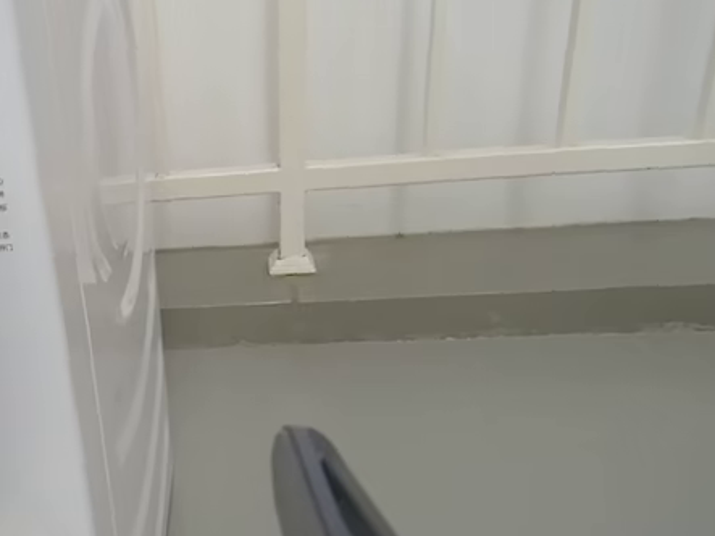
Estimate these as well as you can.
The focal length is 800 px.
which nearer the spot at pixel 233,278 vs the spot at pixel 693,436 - The spot at pixel 693,436
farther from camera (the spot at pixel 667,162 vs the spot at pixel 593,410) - The spot at pixel 667,162
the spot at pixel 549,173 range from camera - 4ft
